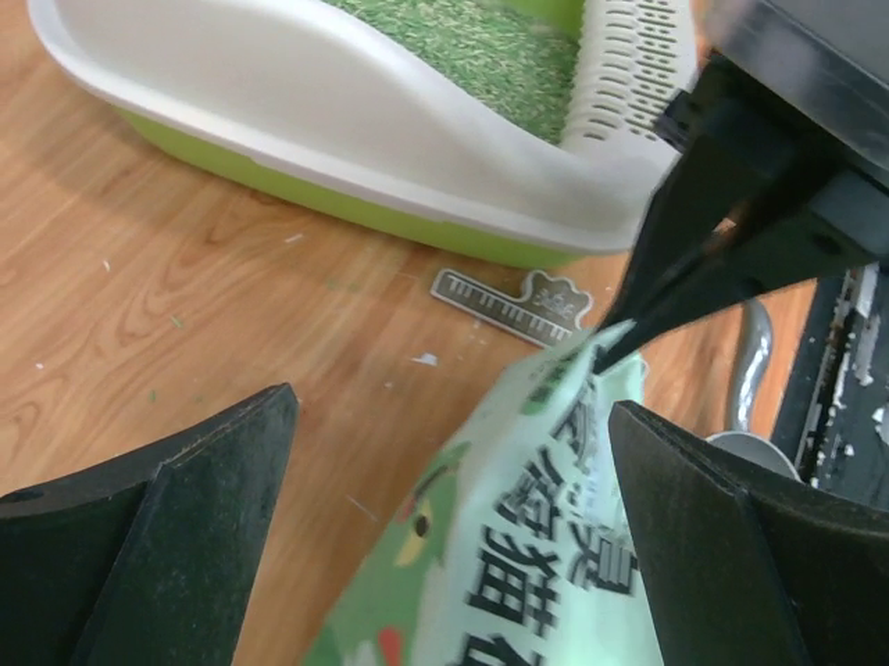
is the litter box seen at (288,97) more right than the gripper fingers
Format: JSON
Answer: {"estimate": false}
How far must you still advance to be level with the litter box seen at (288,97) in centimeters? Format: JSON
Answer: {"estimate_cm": 15.8}
